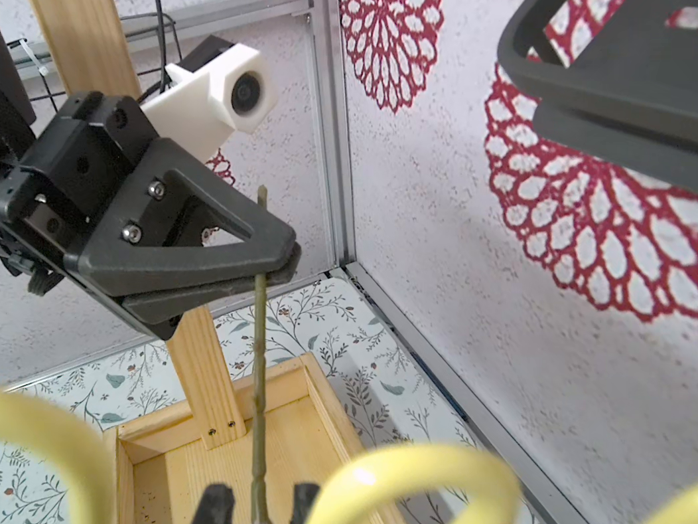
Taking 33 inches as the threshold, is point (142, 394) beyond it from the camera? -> no
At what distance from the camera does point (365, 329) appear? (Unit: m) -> Roughly 0.607 metres from the viewpoint.
